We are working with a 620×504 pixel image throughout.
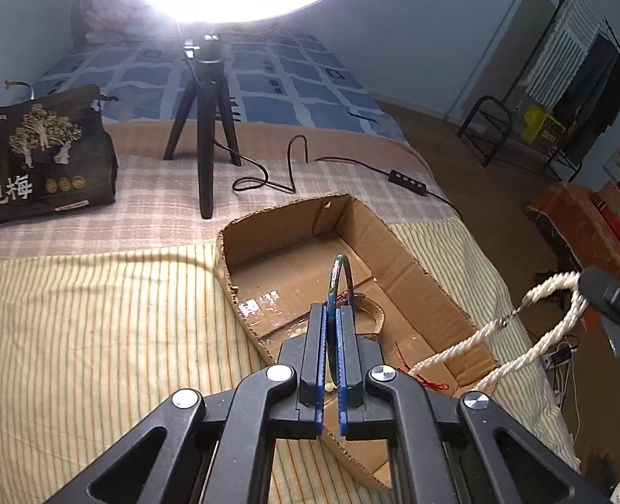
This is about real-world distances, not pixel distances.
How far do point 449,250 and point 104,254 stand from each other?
0.45 metres

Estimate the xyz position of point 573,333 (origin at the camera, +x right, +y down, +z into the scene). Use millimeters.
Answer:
(1121, 376, 891)

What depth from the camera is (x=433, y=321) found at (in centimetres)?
29.6

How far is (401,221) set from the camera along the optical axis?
1.426ft

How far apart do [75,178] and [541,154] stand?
3.30m

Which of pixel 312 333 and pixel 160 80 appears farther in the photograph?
pixel 160 80

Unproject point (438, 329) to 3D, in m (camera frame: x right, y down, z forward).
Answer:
(0.135, 0.084, 0.293)

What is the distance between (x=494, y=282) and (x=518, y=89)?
228.7 cm

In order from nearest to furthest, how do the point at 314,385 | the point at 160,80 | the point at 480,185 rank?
the point at 314,385, the point at 160,80, the point at 480,185

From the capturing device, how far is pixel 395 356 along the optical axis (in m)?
0.29

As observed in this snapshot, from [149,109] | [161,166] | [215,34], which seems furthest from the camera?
[149,109]

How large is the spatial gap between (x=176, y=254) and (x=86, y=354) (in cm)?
13.9

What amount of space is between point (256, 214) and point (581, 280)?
0.26 m

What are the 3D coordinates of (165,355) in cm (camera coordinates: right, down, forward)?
(-12.7, 9.1, 23.1)

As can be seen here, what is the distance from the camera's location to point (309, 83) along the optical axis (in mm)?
740

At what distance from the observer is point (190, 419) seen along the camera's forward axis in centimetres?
6.1

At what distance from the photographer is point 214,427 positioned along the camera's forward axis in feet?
0.22

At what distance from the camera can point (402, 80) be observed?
162.9 centimetres

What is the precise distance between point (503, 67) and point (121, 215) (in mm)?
2412

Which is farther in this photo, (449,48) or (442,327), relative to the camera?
(449,48)

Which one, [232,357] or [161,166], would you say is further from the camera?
[161,166]

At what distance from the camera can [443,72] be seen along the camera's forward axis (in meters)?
1.59

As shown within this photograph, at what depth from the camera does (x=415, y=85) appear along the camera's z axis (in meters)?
1.67
